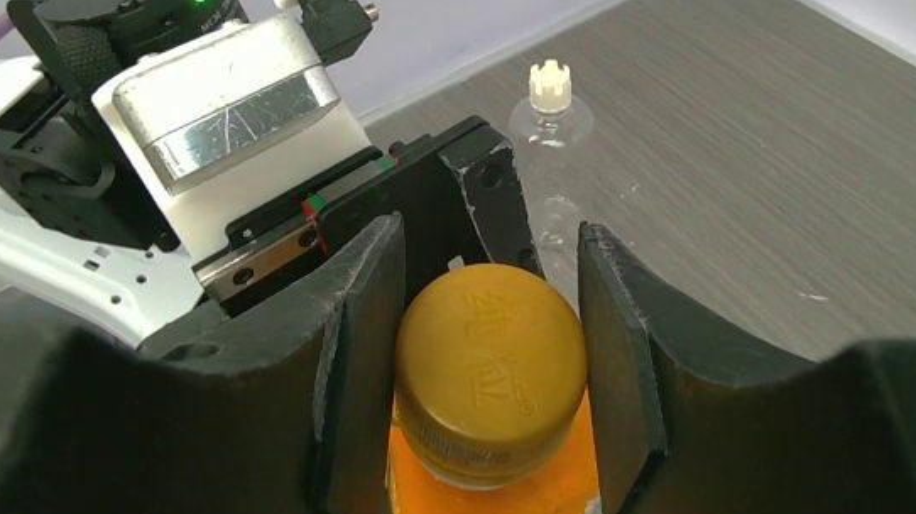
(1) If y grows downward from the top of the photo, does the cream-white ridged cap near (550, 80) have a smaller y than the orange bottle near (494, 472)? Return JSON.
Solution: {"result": "yes"}
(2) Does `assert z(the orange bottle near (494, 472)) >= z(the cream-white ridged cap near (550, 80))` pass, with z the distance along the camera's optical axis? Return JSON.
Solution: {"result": "no"}
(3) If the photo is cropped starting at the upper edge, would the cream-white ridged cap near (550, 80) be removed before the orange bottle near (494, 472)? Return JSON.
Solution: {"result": "yes"}
